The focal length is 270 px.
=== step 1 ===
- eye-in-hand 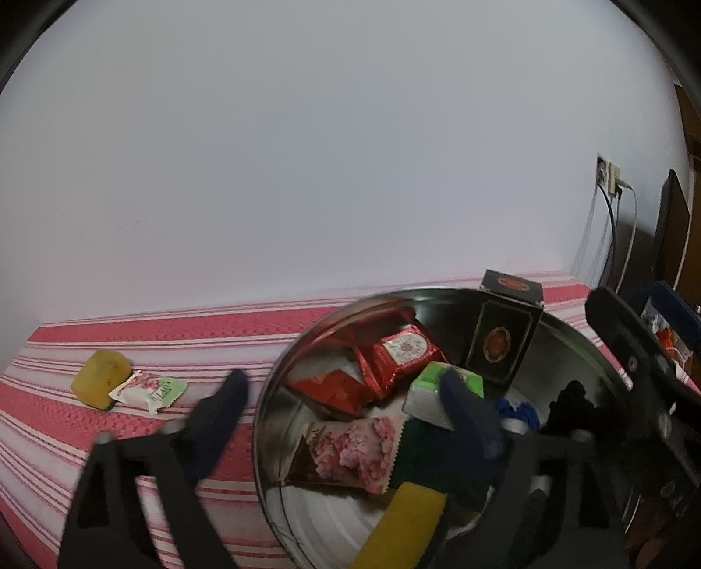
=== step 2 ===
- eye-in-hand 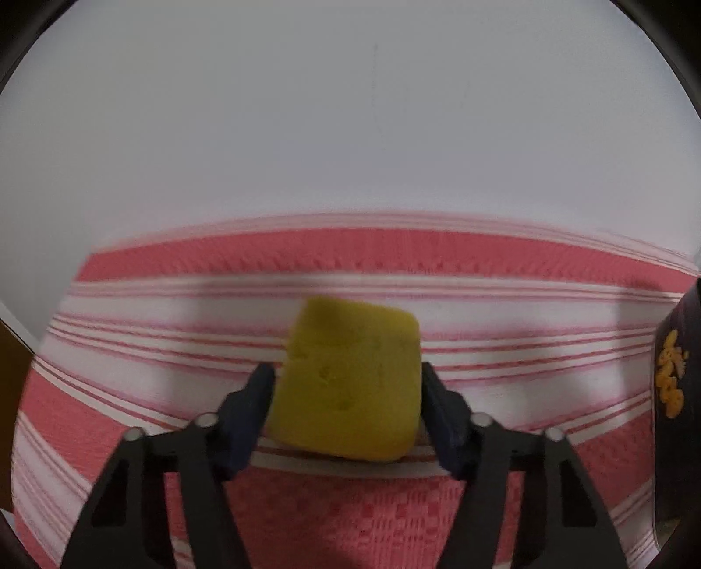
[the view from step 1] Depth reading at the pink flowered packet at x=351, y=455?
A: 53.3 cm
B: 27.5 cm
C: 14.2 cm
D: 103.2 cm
C: 14.2 cm
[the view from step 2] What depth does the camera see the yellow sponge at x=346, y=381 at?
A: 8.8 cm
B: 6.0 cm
A: 8.8 cm
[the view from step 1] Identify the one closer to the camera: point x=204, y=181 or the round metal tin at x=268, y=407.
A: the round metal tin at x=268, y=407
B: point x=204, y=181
A: the round metal tin at x=268, y=407
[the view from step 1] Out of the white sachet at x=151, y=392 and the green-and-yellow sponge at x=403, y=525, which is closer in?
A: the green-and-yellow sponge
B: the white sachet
A: the green-and-yellow sponge
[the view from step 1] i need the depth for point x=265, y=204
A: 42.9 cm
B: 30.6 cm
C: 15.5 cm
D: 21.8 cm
B: 30.6 cm
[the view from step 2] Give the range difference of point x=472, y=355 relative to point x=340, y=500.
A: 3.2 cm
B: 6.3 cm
A: 3.2 cm
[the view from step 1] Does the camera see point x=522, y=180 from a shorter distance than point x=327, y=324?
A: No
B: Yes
A: No
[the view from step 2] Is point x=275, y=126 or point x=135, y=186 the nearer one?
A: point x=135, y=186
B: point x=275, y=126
B: point x=275, y=126
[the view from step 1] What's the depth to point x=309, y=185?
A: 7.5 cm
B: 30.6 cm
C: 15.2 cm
B: 30.6 cm
